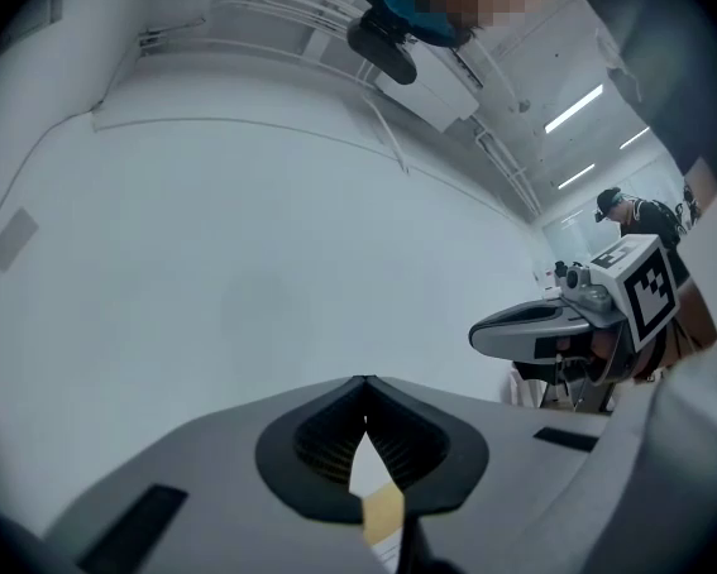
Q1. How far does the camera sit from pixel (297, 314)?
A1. The camera is 48.8 cm from pixel (297, 314).

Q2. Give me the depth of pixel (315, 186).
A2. Depth: 67.7 cm.

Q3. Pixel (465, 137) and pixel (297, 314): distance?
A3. Best guess: 322.9 cm.

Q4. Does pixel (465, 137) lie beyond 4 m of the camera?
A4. No.

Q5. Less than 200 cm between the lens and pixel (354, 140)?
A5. Yes.

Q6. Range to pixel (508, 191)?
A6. Roughly 330.9 cm.

